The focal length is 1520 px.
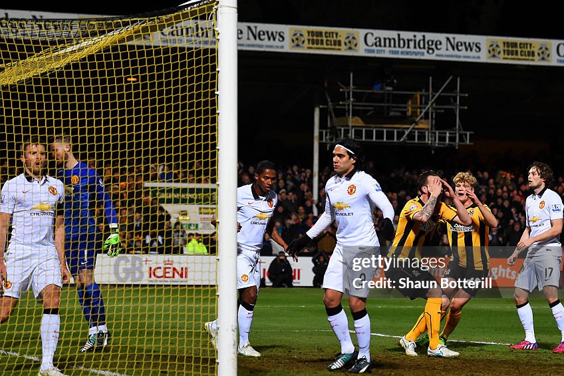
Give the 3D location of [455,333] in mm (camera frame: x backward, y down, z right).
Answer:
(-22952, 2196, 2634)

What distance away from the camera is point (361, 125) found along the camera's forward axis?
51.9 m

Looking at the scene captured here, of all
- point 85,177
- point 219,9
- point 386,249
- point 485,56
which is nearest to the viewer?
point 219,9

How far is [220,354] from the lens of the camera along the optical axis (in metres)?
12.0

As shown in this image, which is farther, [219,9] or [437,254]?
[437,254]

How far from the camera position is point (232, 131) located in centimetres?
1208

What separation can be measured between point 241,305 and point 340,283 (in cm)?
315

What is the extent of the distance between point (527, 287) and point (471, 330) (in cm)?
466

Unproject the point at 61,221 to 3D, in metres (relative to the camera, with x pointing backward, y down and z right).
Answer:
(-15.98, 0.35, -2.33)

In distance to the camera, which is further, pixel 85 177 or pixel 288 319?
pixel 288 319

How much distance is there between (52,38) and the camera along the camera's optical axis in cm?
1677

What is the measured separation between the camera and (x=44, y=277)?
14.2 metres

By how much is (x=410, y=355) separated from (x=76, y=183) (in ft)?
14.4

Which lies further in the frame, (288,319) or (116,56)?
(116,56)

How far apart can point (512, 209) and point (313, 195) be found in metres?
6.77

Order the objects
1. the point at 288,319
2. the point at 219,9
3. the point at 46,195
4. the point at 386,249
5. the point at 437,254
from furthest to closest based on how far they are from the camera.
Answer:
the point at 386,249, the point at 288,319, the point at 437,254, the point at 46,195, the point at 219,9

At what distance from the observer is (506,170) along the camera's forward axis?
206 ft

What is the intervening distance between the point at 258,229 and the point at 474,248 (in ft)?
8.87

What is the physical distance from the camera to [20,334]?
2073 cm

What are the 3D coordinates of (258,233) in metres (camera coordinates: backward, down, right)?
(-18.59, 0.55, -0.29)

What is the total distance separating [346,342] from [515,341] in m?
6.43

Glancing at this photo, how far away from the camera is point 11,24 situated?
50.2ft

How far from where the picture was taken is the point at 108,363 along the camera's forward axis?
1592cm
